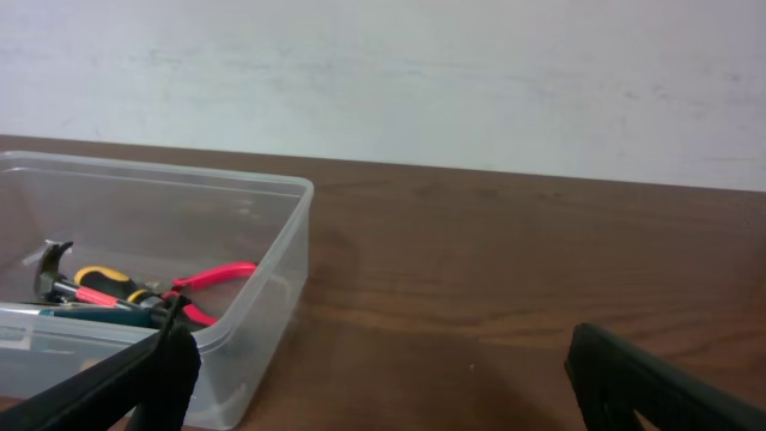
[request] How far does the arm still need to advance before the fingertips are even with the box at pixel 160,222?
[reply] about 25.9cm
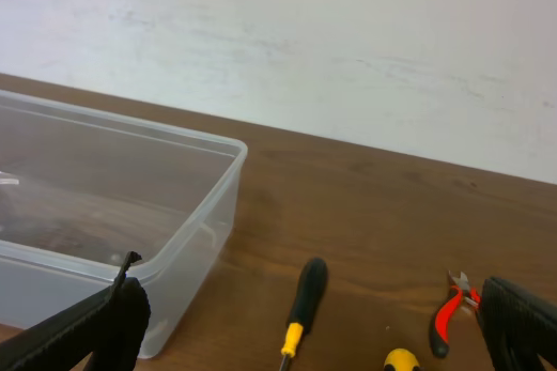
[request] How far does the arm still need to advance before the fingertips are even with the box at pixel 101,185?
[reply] about 27.6cm
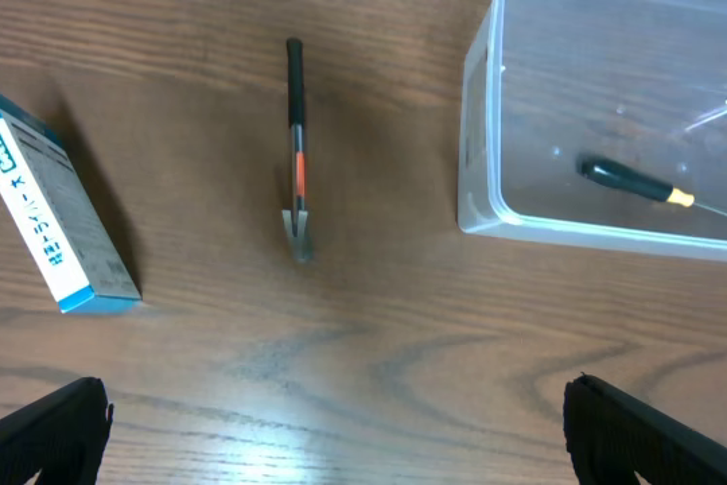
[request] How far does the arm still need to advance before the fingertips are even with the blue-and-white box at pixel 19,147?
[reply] about 18.8cm
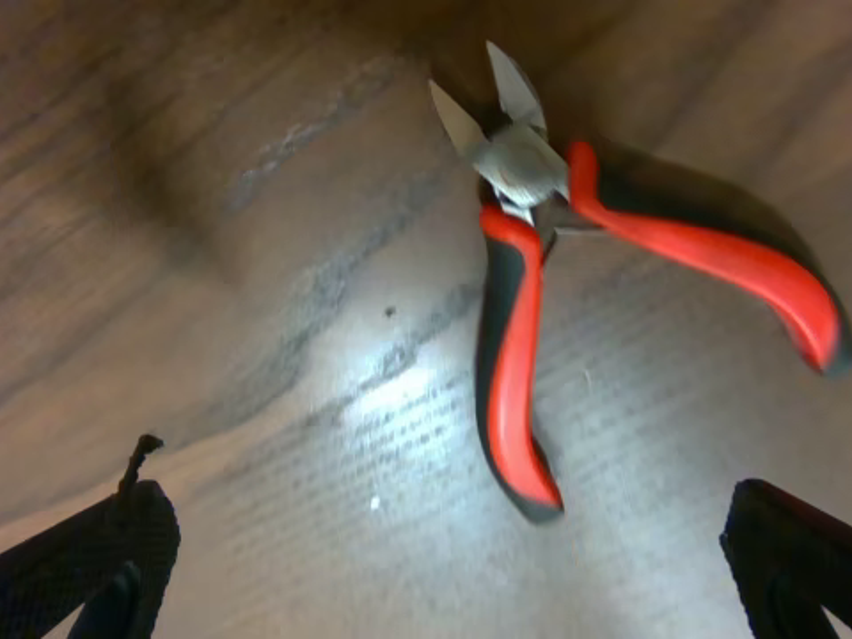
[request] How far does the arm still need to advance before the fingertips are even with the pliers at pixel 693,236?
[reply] about 3.7cm
